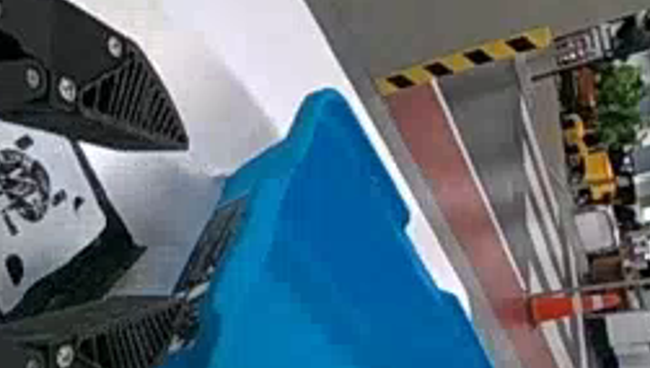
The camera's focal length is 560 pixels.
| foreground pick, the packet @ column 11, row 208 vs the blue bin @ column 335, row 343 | packet |
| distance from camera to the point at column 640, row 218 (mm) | 8450 |
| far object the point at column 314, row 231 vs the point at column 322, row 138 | point at column 314, row 231 |
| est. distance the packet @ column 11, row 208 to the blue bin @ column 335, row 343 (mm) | 244 |
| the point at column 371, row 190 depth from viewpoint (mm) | 345 |
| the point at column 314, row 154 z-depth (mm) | 326 |
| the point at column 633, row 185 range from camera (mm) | 8522 |
